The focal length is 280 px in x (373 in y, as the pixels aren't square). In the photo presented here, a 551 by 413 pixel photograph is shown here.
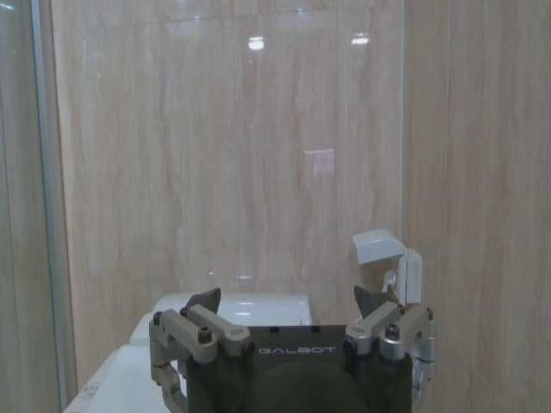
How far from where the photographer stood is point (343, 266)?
83.1cm

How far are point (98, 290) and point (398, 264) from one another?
91.2 centimetres

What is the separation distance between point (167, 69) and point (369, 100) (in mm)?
607

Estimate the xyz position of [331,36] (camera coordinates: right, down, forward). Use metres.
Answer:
(0.157, -0.376, 0.805)

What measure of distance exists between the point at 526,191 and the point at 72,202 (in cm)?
112.4

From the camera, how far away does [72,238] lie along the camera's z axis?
2.969 ft

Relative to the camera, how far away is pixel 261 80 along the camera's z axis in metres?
0.819

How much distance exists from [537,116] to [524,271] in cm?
15.0

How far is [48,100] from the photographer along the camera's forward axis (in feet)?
2.813

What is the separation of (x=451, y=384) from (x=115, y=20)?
3.770 feet

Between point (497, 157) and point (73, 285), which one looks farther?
point (73, 285)

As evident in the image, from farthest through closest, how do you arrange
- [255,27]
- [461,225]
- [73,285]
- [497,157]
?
[73,285] → [255,27] → [461,225] → [497,157]

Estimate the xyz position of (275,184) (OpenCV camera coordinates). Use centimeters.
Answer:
(-0.3, -5.7, 83.2)

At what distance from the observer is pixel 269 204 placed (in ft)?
2.750

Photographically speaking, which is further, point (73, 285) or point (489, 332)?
point (73, 285)

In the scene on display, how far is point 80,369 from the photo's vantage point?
92.0 centimetres

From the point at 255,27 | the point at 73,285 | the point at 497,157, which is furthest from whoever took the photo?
the point at 73,285

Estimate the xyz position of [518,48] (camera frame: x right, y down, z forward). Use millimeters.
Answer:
(331, -165, 379)

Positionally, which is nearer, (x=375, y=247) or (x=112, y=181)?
(x=375, y=247)

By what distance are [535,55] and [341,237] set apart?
0.536 m

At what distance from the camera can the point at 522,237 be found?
370mm

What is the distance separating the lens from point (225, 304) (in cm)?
70.5

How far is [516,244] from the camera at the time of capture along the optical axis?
1.245 ft
